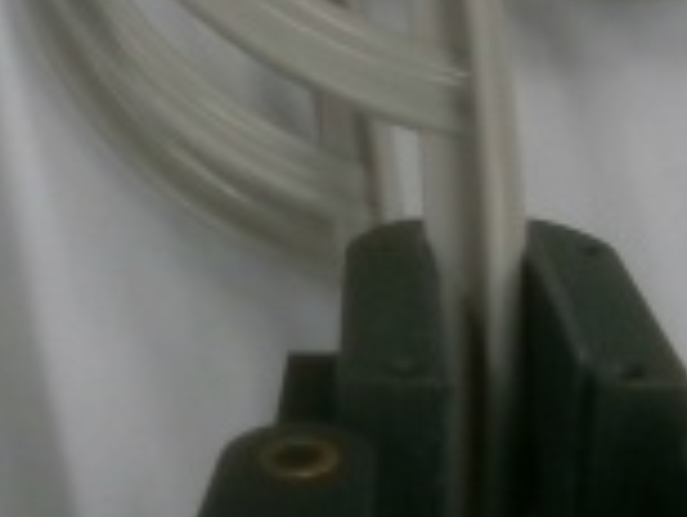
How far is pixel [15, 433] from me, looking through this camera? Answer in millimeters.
149 mm or so.
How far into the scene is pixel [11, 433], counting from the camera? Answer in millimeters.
Looks like 149 mm.
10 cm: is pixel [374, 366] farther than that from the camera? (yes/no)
No.
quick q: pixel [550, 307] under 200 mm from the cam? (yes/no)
Yes.
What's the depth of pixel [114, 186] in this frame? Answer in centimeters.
Somewhere near 15.9 cm.
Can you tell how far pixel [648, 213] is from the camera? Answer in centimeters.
Depth: 17.0 cm.
